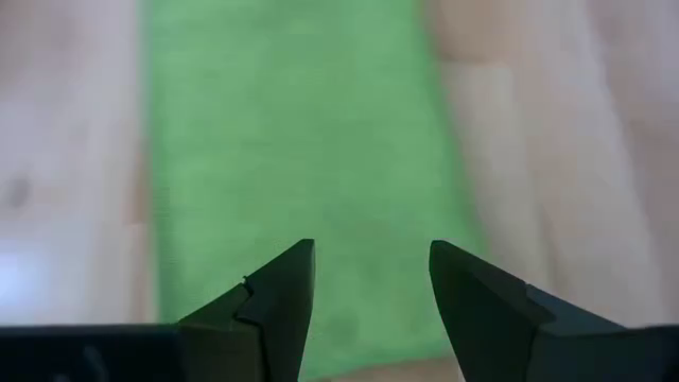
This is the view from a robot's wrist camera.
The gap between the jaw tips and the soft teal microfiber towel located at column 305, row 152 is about 3 in.
